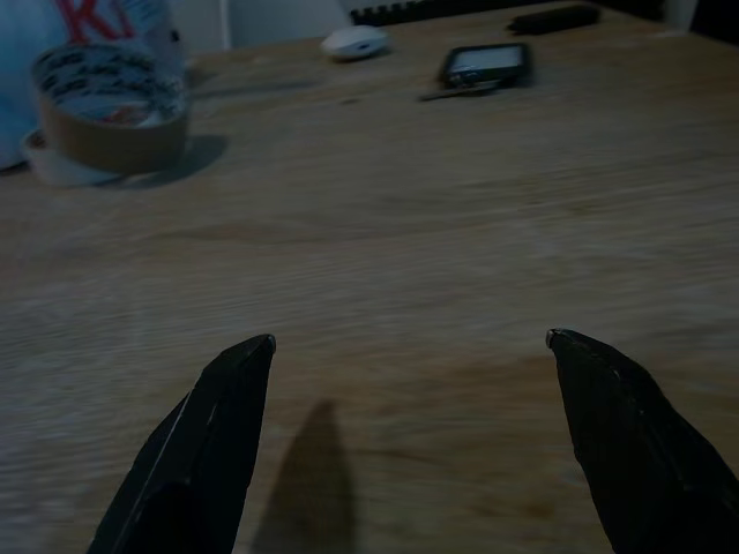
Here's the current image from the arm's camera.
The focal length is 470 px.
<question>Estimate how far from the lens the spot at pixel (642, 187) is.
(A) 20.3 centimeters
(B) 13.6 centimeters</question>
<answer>(A) 20.3 centimeters</answer>
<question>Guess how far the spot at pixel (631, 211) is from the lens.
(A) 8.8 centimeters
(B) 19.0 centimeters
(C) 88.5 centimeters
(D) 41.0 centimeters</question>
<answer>(B) 19.0 centimeters</answer>
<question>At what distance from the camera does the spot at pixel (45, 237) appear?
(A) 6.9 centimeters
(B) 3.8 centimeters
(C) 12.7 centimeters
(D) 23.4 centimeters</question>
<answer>(D) 23.4 centimeters</answer>
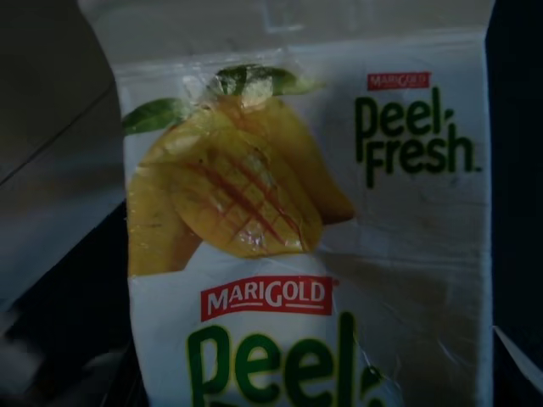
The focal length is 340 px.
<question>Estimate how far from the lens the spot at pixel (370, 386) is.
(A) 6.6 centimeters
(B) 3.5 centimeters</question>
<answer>(A) 6.6 centimeters</answer>
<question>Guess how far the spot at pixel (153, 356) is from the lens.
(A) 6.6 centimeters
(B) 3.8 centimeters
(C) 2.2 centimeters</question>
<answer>(A) 6.6 centimeters</answer>
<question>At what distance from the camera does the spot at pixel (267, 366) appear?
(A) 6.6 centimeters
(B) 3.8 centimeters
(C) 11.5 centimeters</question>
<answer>(A) 6.6 centimeters</answer>
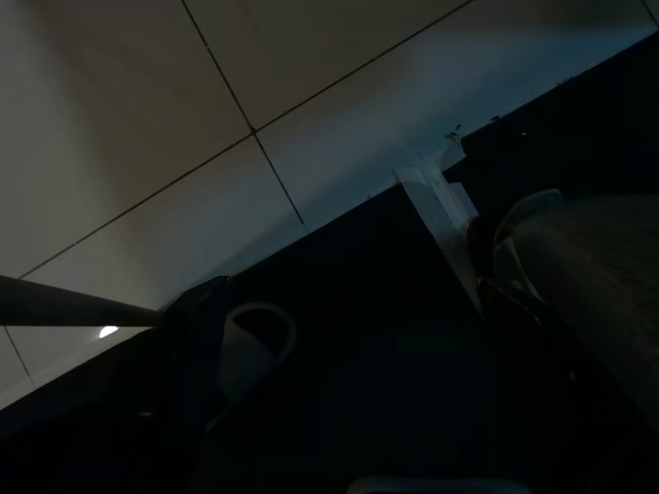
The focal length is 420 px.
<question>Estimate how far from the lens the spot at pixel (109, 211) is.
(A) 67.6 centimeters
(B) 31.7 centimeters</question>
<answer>(A) 67.6 centimeters</answer>
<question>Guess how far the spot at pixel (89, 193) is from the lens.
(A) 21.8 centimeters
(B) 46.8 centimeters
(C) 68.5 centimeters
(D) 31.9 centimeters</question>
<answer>(C) 68.5 centimeters</answer>
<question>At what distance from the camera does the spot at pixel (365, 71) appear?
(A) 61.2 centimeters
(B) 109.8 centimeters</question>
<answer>(A) 61.2 centimeters</answer>
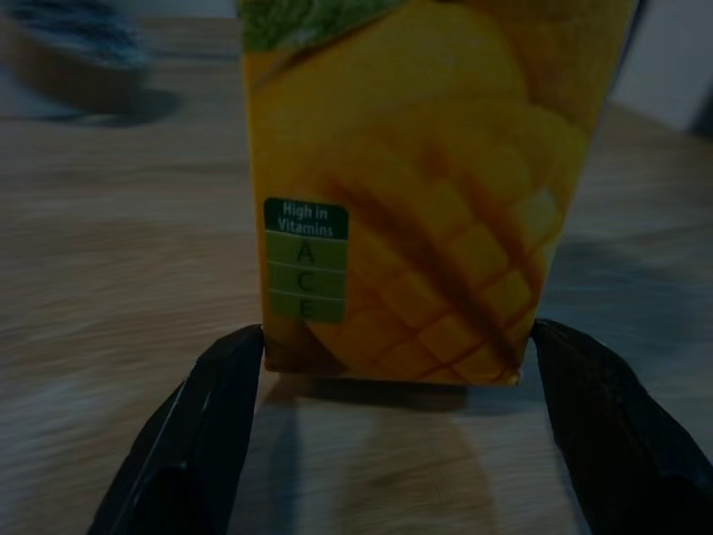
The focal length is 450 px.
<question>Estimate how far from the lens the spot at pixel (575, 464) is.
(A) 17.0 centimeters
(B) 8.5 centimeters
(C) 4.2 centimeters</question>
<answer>(B) 8.5 centimeters</answer>
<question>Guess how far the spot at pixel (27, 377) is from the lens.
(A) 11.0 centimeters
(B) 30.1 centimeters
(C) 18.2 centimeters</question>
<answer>(A) 11.0 centimeters</answer>
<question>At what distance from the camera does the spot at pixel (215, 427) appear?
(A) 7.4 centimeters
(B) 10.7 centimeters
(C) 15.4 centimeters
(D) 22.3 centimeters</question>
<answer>(A) 7.4 centimeters</answer>
